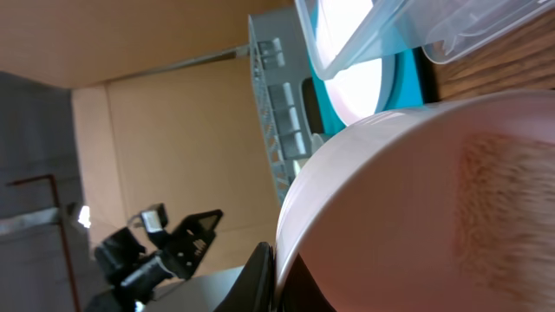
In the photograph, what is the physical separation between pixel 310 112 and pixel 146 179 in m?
0.715

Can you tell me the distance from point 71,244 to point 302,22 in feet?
8.943

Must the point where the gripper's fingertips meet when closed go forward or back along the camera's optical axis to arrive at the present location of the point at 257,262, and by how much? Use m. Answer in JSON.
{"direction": "back", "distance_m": 0.018}

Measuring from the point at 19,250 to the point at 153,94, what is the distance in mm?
2163

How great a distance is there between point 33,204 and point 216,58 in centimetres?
212.8

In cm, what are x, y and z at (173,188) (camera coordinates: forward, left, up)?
(102.1, 37.1, -12.2)

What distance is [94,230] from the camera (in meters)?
0.993

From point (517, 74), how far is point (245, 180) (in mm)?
935

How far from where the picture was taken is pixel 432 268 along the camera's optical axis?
0.435ft

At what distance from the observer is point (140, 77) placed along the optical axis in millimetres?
1006

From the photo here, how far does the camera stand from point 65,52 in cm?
73.3

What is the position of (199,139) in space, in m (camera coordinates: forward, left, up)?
(1.030, 0.278, 0.055)

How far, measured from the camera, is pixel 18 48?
2.198 ft

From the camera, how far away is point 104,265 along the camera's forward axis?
496 millimetres

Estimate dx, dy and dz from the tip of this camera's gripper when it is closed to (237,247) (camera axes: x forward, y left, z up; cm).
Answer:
(95.6, 14.1, -31.1)

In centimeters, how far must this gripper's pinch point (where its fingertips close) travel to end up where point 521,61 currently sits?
17.7

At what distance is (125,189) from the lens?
1006 mm

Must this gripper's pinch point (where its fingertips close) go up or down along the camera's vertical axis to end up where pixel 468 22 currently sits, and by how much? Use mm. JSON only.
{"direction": "up", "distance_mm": 119}

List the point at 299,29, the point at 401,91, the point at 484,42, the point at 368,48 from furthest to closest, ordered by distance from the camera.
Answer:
the point at 299,29 → the point at 401,91 → the point at 484,42 → the point at 368,48

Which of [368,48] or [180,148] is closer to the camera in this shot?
[368,48]

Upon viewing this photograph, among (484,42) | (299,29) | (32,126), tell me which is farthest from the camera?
(32,126)

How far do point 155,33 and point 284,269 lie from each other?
82.7cm

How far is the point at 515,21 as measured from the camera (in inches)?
6.08

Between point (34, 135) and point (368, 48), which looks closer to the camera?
point (368, 48)

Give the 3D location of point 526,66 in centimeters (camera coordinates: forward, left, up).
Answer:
(15.6, -14.1, 5.0)

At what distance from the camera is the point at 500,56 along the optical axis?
0.170 meters

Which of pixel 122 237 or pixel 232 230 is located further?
pixel 232 230
